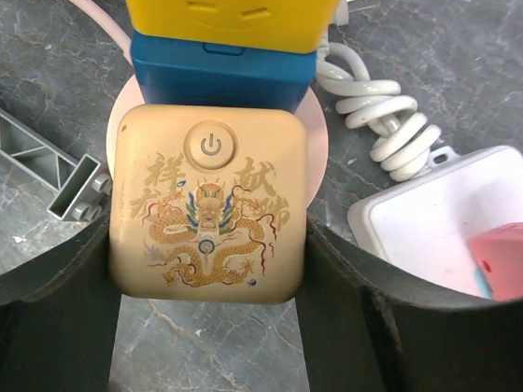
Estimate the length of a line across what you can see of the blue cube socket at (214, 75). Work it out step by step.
Physical size ≈ 4.8 cm
Endpoints: (135, 66), (307, 86)
Apparent size = √((307 - 135)² + (86 - 66)²) = 173 px
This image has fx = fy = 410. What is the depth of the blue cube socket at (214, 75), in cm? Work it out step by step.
Depth = focal length · physical size / apparent size = 410 · 4.8 / 173 = 11.4 cm
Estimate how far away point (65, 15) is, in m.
0.23
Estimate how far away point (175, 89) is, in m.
0.12
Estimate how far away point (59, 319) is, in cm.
8.1
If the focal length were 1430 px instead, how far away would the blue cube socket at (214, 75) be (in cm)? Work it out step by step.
Depth = focal length · physical size / apparent size = 1430 · 4.8 / 173 = 39.7 cm
